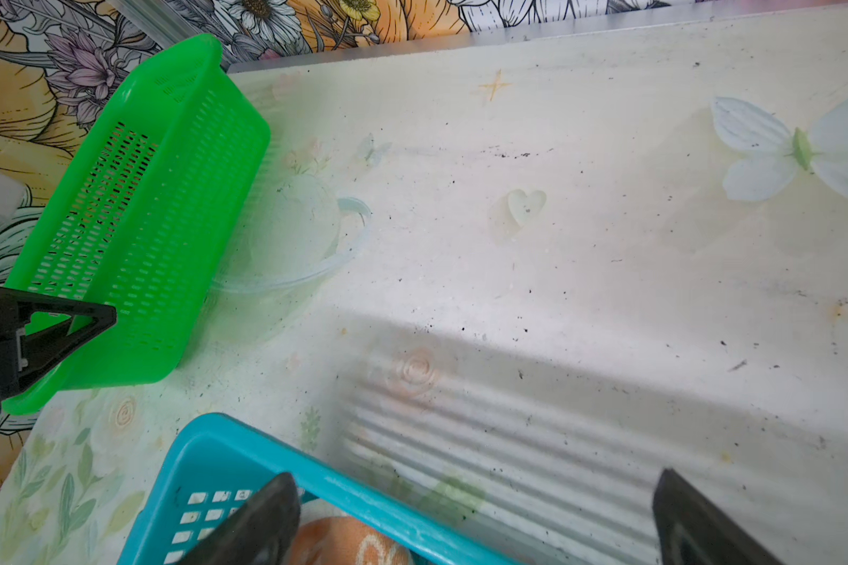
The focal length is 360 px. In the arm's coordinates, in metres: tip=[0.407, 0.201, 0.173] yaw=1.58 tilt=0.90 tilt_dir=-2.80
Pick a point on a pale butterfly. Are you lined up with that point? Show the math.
Pale butterfly: at (825, 151)
Where the gripper would land, going straight down: (566, 456)
Offset right in the image: about 0.184 m
Offset up in the image: about 0.172 m
Image right, in the arm's axes = (cos(yaw), sin(yaw)) = (cos(1.58), sin(1.58)) = (-0.009, 1.000)
Image up, in the arm's axes = (-sin(yaw), cos(yaw)) = (-1.000, -0.009)
Move = offset right * image right + offset up * image up = 0.184 * (-0.009, 1.000) + 0.172 * (-1.000, -0.009) = (-0.174, 0.182) m
New position = tip + move = (0.407, 0.201) + (-0.174, 0.182) = (0.233, 0.383) m
Distance to move = sqrt((-0.174)^2 + 0.182^2) = 0.252 m
Lined up (within 0.02 m)? 0.252 >= 0.02, so no
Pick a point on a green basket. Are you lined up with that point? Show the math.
Green basket: at (126, 244)
Where the gripper would land, going straight down: (566, 456)
Offset right in the image: about -0.360 m
Offset up in the image: about 0.166 m
Image right, in the arm's axes = (cos(yaw), sin(yaw)) = (cos(1.58), sin(1.58)) = (-0.009, 1.000)
Image up, in the arm's axes = (-sin(yaw), cos(yaw)) = (-1.000, -0.009)
Move = offset right * image right + offset up * image up = -0.360 * (-0.009, 1.000) + 0.166 * (-1.000, -0.009) = (-0.163, -0.361) m
New position = tip + move = (0.407, 0.201) + (-0.163, -0.361) = (0.244, -0.160) m
Distance to move = sqrt((-0.163)^2 + (-0.361)^2) = 0.396 m
Lined up (within 0.02 m)? 0.396 >= 0.02, so no
